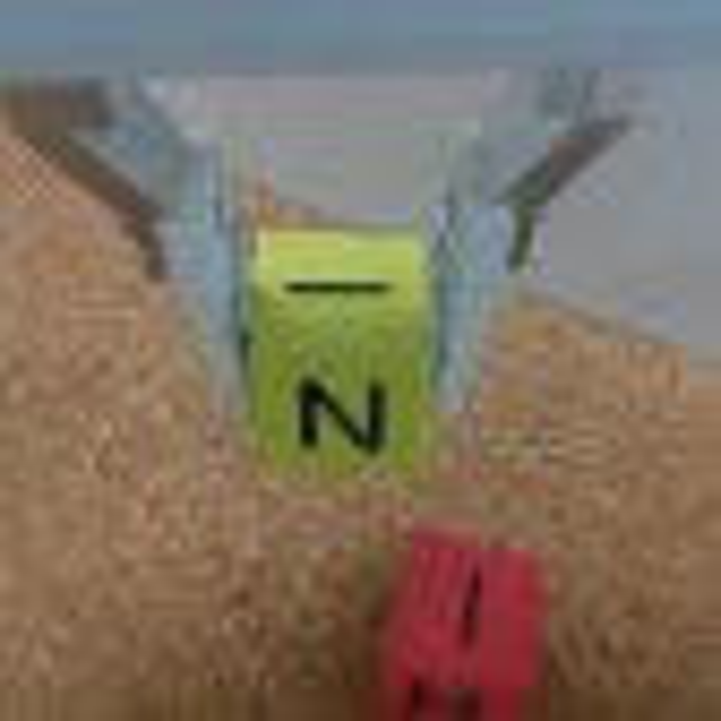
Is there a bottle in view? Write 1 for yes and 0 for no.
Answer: 0
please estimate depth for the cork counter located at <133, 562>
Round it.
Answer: Approx. 10 inches
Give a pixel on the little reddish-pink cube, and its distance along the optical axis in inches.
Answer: <467, 630>, 8 inches
